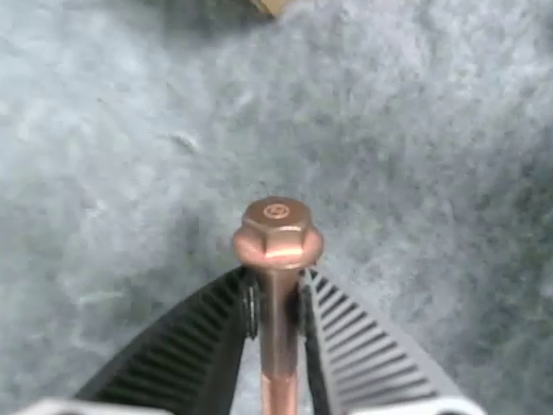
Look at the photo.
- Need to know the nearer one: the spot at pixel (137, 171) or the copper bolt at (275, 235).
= copper bolt at (275, 235)
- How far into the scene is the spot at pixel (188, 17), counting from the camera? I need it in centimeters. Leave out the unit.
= 15.7
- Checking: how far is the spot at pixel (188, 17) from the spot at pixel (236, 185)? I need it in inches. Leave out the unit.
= 2.3
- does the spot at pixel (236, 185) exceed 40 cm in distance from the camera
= no
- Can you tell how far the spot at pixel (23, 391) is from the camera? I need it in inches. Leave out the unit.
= 7.9
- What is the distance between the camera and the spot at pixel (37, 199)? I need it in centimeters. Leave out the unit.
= 18.0
